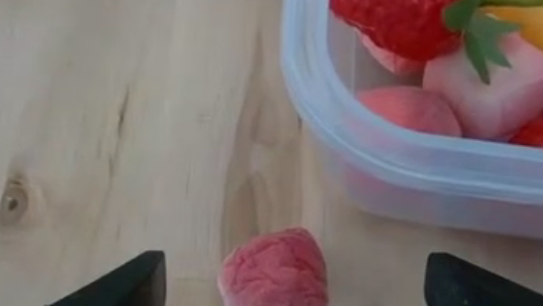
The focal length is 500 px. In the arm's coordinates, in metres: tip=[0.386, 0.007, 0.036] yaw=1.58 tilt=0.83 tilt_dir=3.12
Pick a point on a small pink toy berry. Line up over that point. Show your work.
Small pink toy berry: at (273, 271)
Going straight down, the gripper lands at: (295, 284)
Error right in the picture ≈ -0.005 m
Error up in the picture ≈ 0.003 m
Picture right, in the arm's axes = (cos(yaw), sin(yaw)) = (cos(1.58), sin(1.58)) = (-0.009, 1.000)
Picture up, in the arm's axes = (-sin(yaw), cos(yaw)) = (-1.000, -0.009)
Move = error right · picture right + error up · picture up = -0.005 · (-0.009, 1.000) + 0.003 · (-1.000, -0.009) = (-0.003, -0.005) m
Goal = tip + move = (0.386, 0.007) + (-0.003, -0.005) = (0.383, 0.002) m
Distance to move = √((-0.003)² + (-0.005)²) = 0.006 m
Already lined up (within 0.02 m)? 0.006 < 0.02, so yes
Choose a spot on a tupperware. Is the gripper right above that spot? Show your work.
Tupperware: at (480, 186)
Going straight down, the gripper lands at: (295, 284)
Error right in the picture ≈ 0.026 m
Error up in the picture ≈ 0.004 m
Picture right, in the arm's axes = (cos(yaw), sin(yaw)) = (cos(1.58), sin(1.58)) = (-0.009, 1.000)
Picture up, in the arm's axes = (-sin(yaw), cos(yaw)) = (-1.000, -0.009)
Move = error right · picture right + error up · picture up = 0.026 · (-0.009, 1.000) + 0.004 · (-1.000, -0.009) = (-0.004, 0.026) m
Goal = tip + move = (0.386, 0.007) + (-0.004, 0.026) = (0.382, 0.033) m
Distance to move = √((-0.004)² + 0.026²) = 0.026 m
Lined up (within 0.02 m)? 0.026 ≥ 0.02, so no
